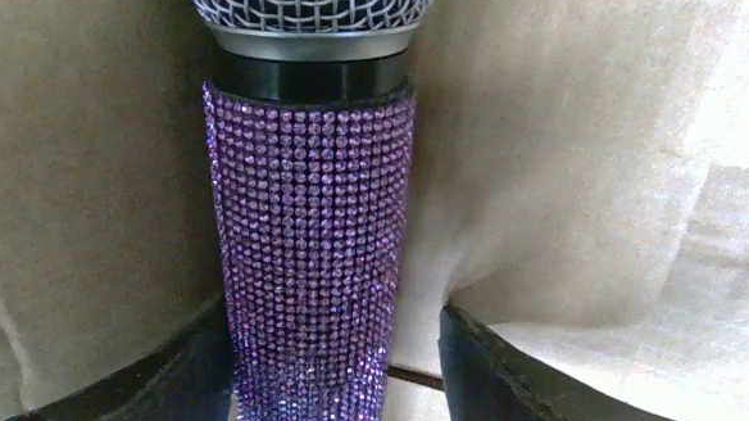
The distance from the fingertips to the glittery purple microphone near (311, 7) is 85 millimeters.
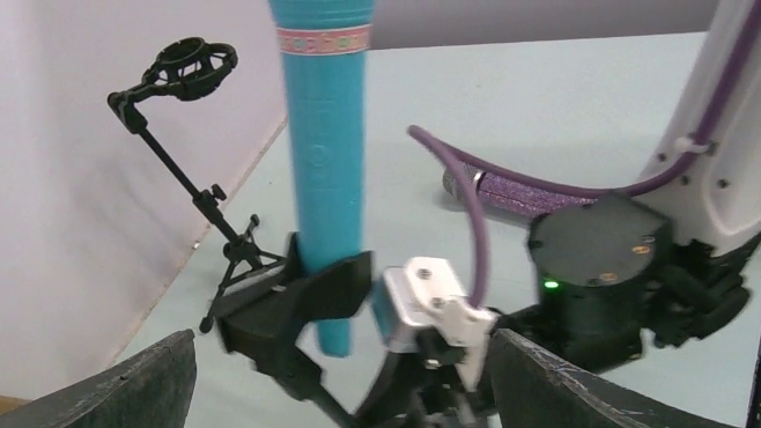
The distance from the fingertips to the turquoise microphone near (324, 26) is 116 millimeters.
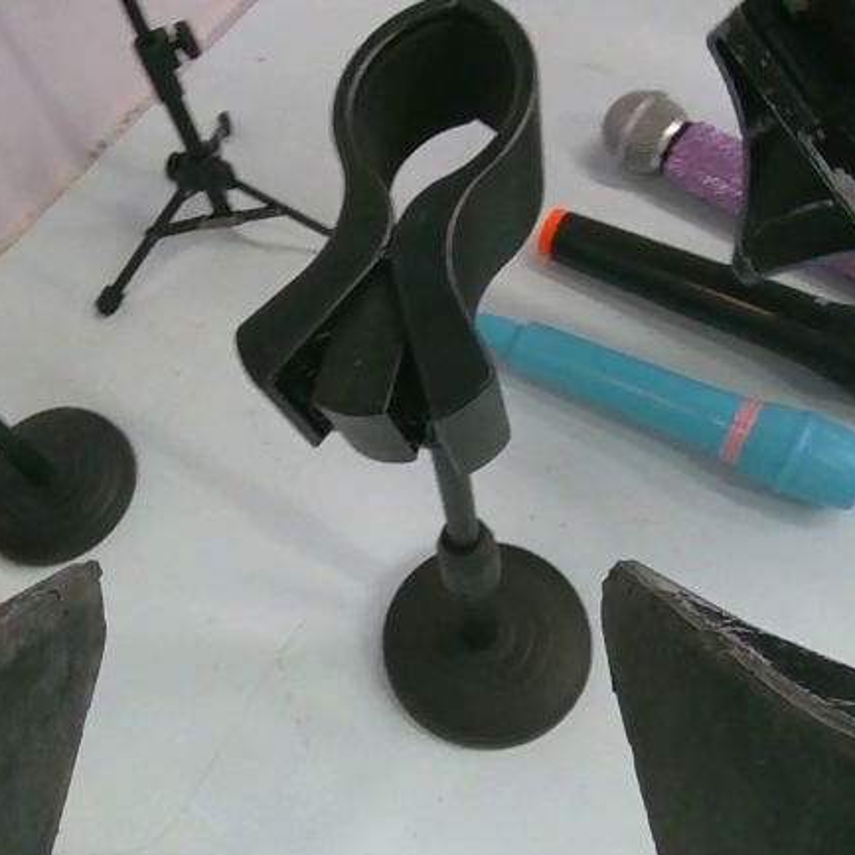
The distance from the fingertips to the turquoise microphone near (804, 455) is 358 millimeters.
